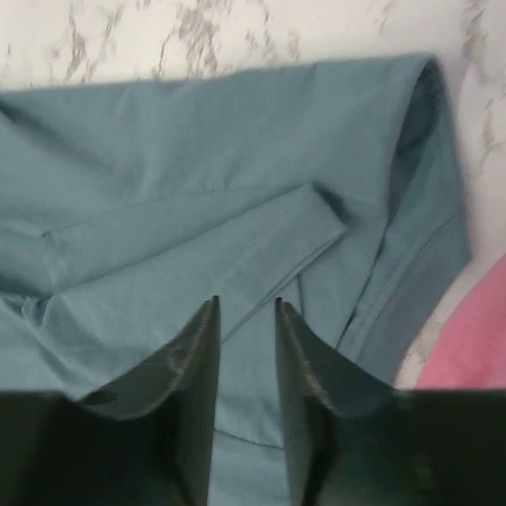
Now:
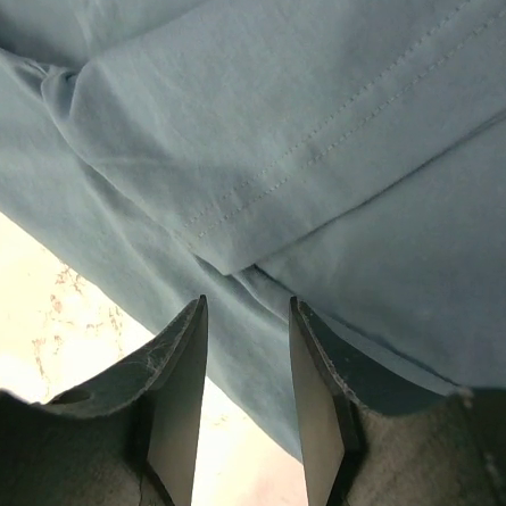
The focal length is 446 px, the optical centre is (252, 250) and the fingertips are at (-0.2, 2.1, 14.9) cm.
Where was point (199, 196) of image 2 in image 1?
[120, 364]
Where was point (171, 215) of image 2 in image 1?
[103, 378]
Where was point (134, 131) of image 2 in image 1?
[81, 331]
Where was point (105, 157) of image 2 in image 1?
[63, 347]
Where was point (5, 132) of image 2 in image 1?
out of view
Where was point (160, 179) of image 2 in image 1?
[98, 357]
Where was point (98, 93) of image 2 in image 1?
[60, 312]
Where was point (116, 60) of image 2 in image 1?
[73, 294]
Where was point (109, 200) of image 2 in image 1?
[60, 375]
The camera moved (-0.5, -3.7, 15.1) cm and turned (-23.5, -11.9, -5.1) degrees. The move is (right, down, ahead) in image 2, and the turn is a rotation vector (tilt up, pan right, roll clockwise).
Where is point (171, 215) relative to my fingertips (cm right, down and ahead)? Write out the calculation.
In image 1: (103, 378)
Lens distortion: small
Without the rotation = (103, 378) rotated by (23.5, 11.9, 5.1) degrees = (202, 181)
Parallax in y = 181 − 215 = -34 px
Pixels from centre = 181 − 250 = -69 px
Depth = (focal length × move down − pixels from centre × move ahead) / parallax = (446 × (-3.7) − (-69) × 15.1) / (-34) = (-1650.2 − (-1041.9)) / (-34) = -608.3 / (-34) = 17.9 cm
Right of the camera = (x − centre x) × depth / focal length = (171 − 252) × 17.9 / 446 = -3.3 cm
Down from the camera = (y − centre y) × depth / focal length = (215 − 250) × 17.9 / 446 = -1.4 cm
Offset = (right, down, depth) − fingertips = (-3.3, -1.4, 17.9) − (-0.2, 2.1, 14.9) = (-3.1, -3.5, 3.0) cm
Between the fingers? no
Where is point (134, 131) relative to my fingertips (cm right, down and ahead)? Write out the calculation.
In image 1: (81, 331)
Lens distortion: small
Without the rotation = (81, 331) rotated by (23.5, 11.9, 5.1) degrees = (182, 134)
Parallax in x = 182 − 134 = 48 px
Pixels from centre = 182 − 252 = -70 px
Depth = (focal length × move right − pixels from centre × move ahead) / parallax = (446 × (-0.5) − (-70) × 15.1) / 48 = (-223 − (-1057)) / 48 = 834 / 48 = 17.4 cm
Right of the camera = (x − centre x) × depth / focal length = (134 − 252) × 17.4 / 446 = -4.6 cm
Down from the camera = (y − centre y) × depth / focal length = (131 − 250) × 17.4 / 446 = -4.6 cm
Offset = (right, down, depth) − fingertips = (-4.6, -4.6, 17.4) − (-0.2, 2.1, 14.9) = (-4.4, -6.7, 2.5) cm
Between the fingers? no
